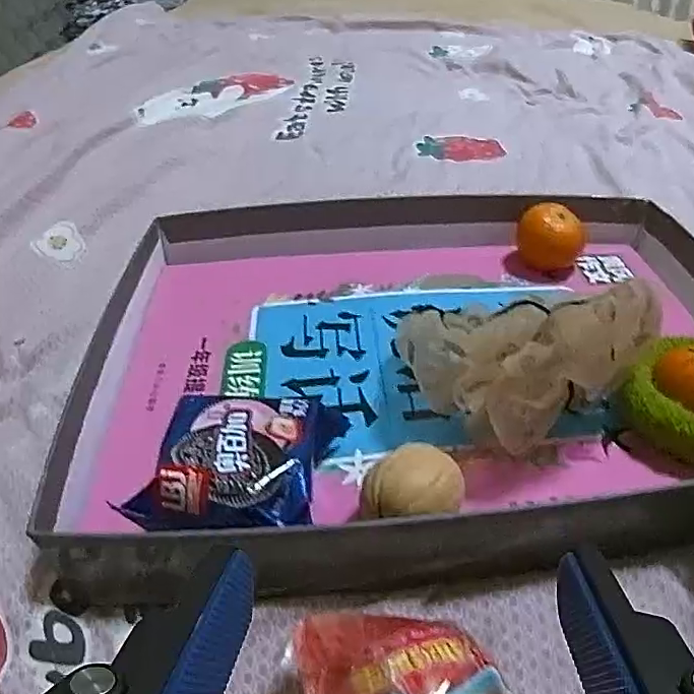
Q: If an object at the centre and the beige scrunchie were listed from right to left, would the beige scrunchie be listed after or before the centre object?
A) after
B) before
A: B
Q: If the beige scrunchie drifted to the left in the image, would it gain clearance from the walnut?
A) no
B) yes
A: A
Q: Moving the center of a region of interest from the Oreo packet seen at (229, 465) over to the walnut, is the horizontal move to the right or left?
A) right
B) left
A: A
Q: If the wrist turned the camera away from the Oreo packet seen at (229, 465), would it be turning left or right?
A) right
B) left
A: A
